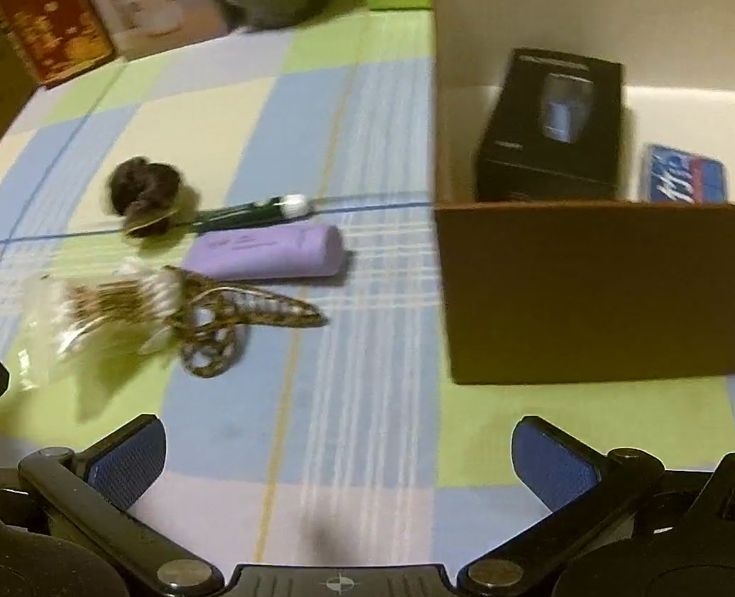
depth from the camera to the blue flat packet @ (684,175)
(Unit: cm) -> Estimated at 25.8 centimetres.
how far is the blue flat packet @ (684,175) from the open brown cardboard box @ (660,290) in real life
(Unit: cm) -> Somewhere around 13.0 centimetres.
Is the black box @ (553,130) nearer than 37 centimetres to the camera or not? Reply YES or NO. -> YES.
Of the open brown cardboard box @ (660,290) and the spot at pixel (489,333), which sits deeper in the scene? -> Farther: the spot at pixel (489,333)
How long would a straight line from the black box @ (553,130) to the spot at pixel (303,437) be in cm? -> Straight line: 21.1 centimetres.
